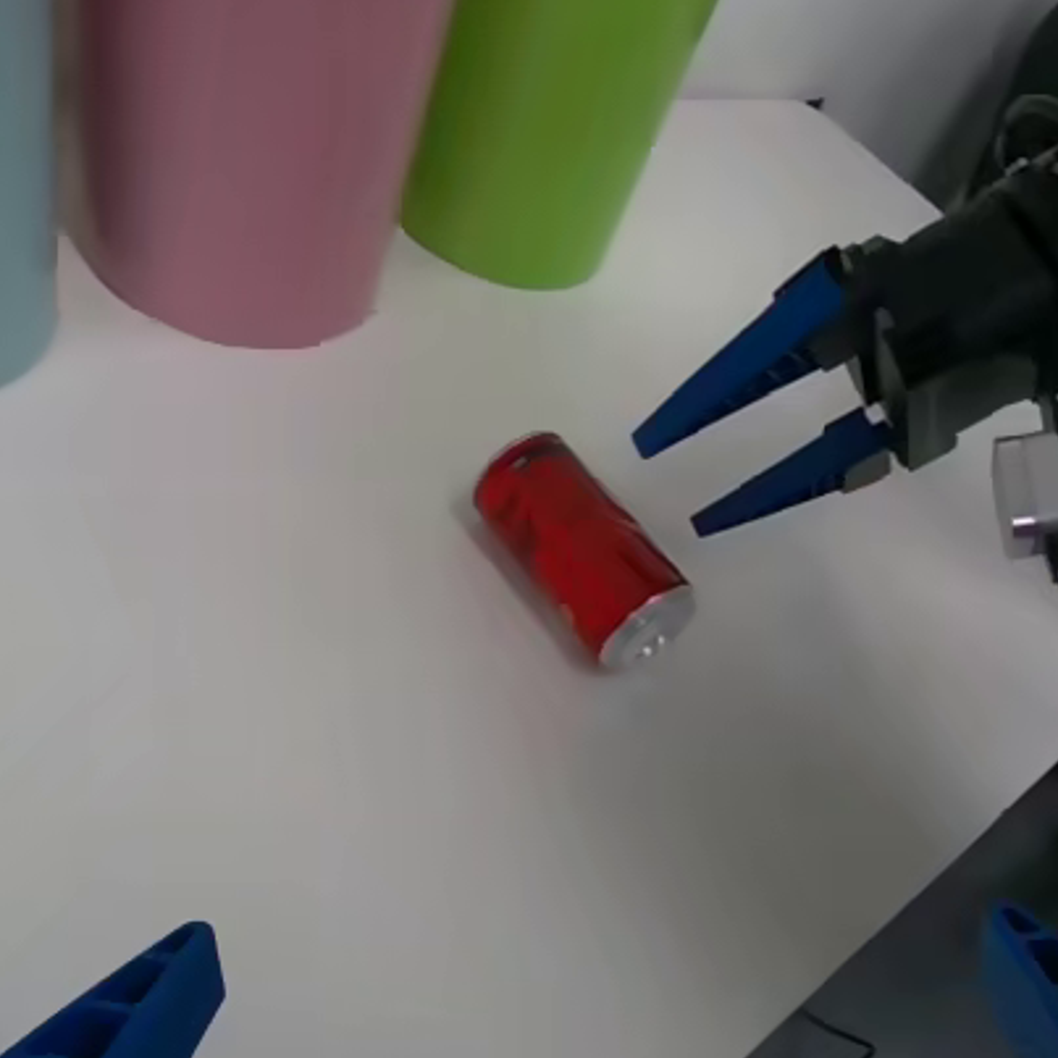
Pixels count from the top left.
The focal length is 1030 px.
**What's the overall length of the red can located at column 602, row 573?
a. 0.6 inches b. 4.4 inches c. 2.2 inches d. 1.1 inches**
b.

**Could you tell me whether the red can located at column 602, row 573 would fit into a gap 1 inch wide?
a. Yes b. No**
b.

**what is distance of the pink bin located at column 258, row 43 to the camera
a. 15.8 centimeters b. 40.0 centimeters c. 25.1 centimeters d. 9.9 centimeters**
b.

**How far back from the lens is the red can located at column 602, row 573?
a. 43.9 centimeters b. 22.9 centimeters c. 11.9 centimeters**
a.

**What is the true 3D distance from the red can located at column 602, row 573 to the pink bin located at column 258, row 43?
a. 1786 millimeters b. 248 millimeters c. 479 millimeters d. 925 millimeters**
b.

